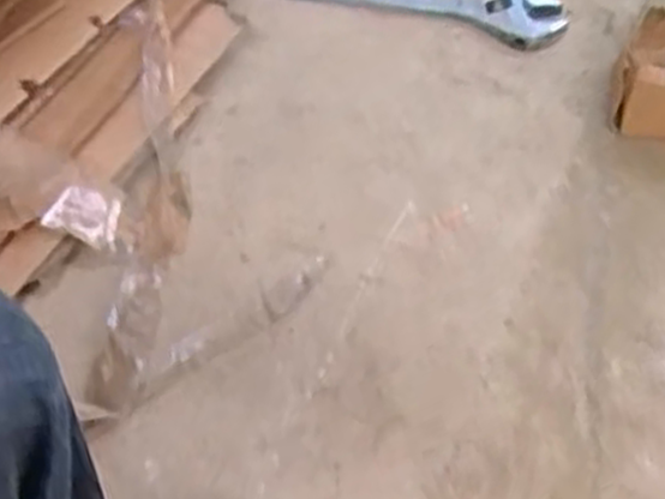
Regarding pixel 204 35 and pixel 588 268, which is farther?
pixel 204 35

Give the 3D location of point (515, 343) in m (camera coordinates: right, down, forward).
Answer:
(0.164, 0.084, 0.842)

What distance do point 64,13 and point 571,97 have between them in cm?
54.3

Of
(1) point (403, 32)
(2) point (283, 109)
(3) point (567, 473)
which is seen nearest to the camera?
(3) point (567, 473)

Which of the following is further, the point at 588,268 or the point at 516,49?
the point at 516,49

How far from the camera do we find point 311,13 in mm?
1176

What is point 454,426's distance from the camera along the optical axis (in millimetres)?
799

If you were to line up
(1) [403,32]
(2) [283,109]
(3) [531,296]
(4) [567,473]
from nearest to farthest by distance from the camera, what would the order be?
(4) [567,473] < (3) [531,296] < (2) [283,109] < (1) [403,32]

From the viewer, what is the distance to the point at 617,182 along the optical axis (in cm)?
95.4

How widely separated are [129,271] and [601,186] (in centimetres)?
47.7

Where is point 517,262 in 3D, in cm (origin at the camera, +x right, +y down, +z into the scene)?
(17.1, 1.2, 86.7)

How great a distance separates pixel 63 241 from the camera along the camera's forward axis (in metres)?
0.924

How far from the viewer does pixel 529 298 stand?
85.5cm

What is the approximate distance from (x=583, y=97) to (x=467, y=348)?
346mm

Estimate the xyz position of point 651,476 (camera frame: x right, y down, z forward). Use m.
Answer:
(0.261, 0.187, 0.762)

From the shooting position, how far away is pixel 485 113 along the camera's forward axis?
103.1 centimetres

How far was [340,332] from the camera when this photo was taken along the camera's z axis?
85.5cm

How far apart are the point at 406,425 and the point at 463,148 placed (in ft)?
1.091

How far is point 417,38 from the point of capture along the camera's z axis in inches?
43.16

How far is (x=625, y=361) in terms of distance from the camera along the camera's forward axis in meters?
0.823

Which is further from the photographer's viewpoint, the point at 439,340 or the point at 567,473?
the point at 439,340

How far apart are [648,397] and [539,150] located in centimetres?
31.0

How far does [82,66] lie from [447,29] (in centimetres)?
40.5
